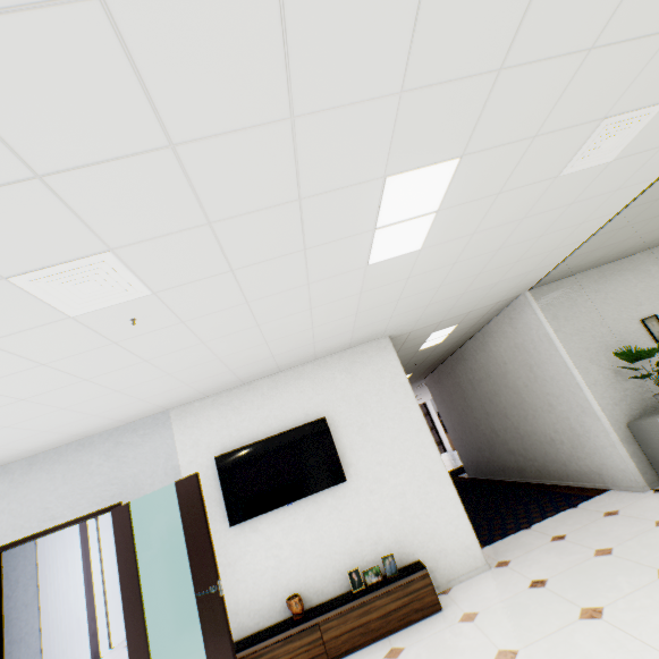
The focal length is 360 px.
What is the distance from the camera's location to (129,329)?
103 inches

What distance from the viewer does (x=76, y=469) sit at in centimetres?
454

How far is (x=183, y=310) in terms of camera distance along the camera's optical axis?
263cm

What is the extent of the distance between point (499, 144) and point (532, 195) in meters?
0.94

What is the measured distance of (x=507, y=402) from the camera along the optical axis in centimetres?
706

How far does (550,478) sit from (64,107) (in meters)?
7.94

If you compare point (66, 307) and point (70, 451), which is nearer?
point (66, 307)

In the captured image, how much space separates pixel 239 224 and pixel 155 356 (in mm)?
1764

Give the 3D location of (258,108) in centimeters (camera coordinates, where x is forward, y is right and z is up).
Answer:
(141, -28, 87)

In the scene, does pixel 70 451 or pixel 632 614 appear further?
pixel 70 451

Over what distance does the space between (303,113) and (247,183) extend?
1.39 feet

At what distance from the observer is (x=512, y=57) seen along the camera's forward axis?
62.2 inches

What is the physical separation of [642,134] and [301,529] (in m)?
4.90

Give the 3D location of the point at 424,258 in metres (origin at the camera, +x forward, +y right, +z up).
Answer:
(3.21, 0.86, 0.64)

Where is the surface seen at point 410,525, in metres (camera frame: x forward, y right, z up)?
(4.35, 0.96, -2.32)

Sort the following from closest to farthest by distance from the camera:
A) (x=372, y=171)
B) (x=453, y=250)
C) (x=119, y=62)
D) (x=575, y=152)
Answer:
1. (x=119, y=62)
2. (x=372, y=171)
3. (x=575, y=152)
4. (x=453, y=250)

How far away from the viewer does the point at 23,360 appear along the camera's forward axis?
8.28 ft

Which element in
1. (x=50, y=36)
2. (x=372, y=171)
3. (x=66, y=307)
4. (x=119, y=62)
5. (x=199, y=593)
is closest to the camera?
(x=50, y=36)

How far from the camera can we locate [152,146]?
142cm

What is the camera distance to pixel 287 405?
4.82m

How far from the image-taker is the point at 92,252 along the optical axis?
5.99 feet

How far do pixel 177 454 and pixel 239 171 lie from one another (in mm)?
3998

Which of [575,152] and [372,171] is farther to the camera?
[575,152]
